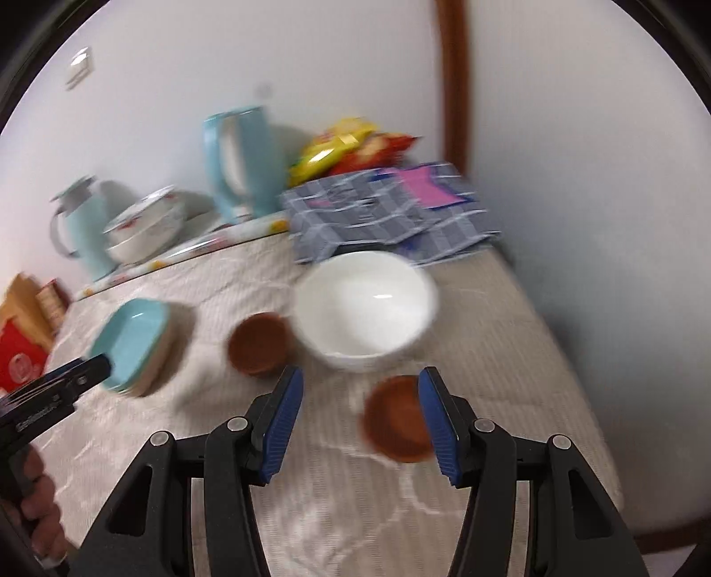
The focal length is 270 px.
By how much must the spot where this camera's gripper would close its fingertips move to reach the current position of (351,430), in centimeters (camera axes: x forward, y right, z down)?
(8.6, -0.9, 7.2)

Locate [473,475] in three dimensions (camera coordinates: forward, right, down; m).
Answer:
(0.062, 0.032, 0.049)

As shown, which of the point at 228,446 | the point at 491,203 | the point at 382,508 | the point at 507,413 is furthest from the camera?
the point at 491,203

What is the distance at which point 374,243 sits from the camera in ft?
1.05

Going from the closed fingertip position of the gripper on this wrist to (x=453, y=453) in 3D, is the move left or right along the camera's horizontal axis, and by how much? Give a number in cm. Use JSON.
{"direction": "right", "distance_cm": 2.6}

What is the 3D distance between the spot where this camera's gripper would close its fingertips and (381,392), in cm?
8.7

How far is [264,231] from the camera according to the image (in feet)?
1.32

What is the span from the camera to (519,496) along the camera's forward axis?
155 mm

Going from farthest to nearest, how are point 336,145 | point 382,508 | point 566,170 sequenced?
point 336,145 > point 566,170 > point 382,508

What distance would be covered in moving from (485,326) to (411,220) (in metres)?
0.17

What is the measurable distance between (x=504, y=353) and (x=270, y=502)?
0.851ft

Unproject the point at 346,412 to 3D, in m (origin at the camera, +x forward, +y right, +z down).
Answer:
(0.226, -0.013, 0.097)

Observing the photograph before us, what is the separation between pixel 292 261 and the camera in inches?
14.56

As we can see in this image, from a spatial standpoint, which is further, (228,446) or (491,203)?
(491,203)

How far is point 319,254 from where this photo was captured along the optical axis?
29.4 cm

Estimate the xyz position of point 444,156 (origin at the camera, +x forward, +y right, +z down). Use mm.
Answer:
(558, 196, -344)

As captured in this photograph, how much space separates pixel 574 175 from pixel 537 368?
0.881 ft

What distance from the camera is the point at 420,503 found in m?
0.17

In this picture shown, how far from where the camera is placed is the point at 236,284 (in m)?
0.35

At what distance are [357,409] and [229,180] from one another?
34.2 cm

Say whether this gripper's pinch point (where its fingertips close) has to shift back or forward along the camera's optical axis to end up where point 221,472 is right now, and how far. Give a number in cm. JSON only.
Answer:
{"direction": "back", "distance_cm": 7.6}

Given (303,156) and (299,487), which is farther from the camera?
(303,156)

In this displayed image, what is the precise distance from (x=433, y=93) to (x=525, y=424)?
24.60 inches

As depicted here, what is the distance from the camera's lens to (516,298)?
0.29m

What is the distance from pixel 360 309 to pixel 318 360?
6.5 centimetres

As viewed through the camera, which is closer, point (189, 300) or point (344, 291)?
point (344, 291)

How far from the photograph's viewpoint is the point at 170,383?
25.2 cm
